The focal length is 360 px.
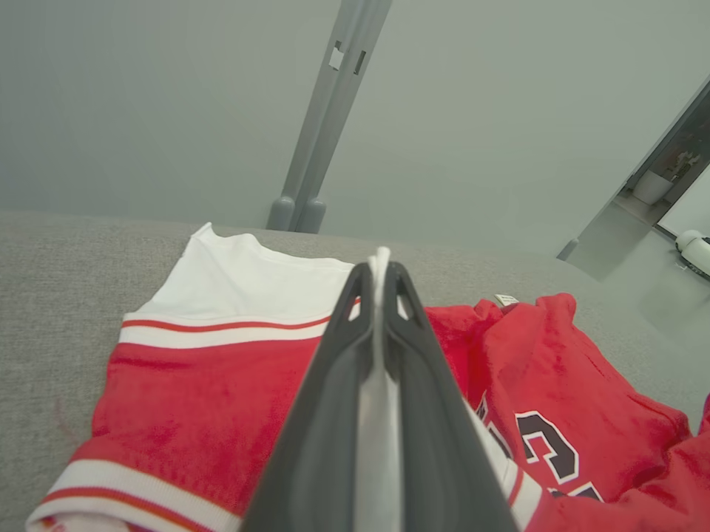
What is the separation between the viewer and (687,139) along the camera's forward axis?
342.9cm

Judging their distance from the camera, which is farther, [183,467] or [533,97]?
[533,97]

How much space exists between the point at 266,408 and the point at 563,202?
1.09 metres

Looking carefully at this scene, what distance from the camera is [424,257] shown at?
391 millimetres

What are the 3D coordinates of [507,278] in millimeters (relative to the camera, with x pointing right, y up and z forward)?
(180, -15, 421)

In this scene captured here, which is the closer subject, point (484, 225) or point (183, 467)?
point (183, 467)

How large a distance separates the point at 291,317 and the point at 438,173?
620 millimetres

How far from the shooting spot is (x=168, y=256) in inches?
9.76

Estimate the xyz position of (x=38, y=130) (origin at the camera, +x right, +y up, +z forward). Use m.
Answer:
(-0.394, 0.169, 0.441)

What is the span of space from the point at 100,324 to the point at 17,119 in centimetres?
42.0

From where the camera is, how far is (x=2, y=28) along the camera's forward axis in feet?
1.19

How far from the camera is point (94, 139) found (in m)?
0.47

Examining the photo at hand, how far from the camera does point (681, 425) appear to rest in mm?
271

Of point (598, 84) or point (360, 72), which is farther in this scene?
point (598, 84)

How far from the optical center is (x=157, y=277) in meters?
0.23

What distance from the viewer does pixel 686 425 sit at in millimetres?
274

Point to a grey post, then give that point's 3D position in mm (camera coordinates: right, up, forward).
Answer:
(330, 111), at (-39, 253, 584)

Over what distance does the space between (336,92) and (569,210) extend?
84.2 centimetres
